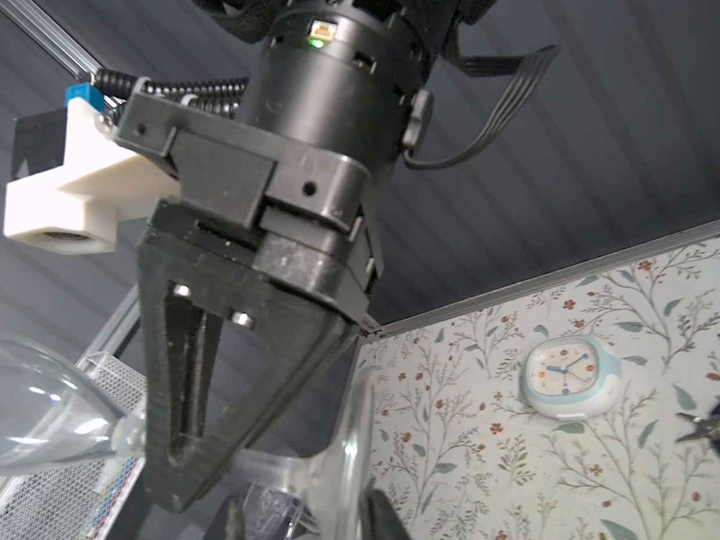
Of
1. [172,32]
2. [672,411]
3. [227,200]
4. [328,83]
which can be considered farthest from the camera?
[172,32]

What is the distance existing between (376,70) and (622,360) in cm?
52.5

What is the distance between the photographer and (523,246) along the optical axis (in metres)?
0.71

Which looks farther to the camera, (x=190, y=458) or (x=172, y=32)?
(x=172, y=32)

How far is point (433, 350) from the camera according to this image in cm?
73.3

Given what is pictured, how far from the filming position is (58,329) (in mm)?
494

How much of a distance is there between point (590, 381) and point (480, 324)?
0.22 metres

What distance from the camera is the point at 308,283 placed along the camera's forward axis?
9.2 centimetres

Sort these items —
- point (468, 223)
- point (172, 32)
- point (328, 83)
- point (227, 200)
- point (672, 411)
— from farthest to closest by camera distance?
point (468, 223)
point (172, 32)
point (672, 411)
point (328, 83)
point (227, 200)

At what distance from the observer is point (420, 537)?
20.94 inches

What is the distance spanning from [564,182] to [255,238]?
0.61 metres

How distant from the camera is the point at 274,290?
0.11 metres

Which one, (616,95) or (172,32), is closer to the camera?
(616,95)

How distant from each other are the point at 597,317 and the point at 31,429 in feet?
2.04

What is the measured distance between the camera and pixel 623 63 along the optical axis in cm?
50.0

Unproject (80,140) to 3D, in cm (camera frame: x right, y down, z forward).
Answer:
(-10.2, -4.4, 13.1)

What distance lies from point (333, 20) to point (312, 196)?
0.06m

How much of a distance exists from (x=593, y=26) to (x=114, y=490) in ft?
2.37

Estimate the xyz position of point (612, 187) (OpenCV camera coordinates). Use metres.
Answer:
(0.340, -0.104, 0.603)

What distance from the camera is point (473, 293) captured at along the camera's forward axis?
813mm

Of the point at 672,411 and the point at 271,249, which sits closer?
the point at 271,249

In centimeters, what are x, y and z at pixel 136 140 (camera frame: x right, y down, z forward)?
(-5.8, -3.1, 9.5)

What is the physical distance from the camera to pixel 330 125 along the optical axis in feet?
0.37
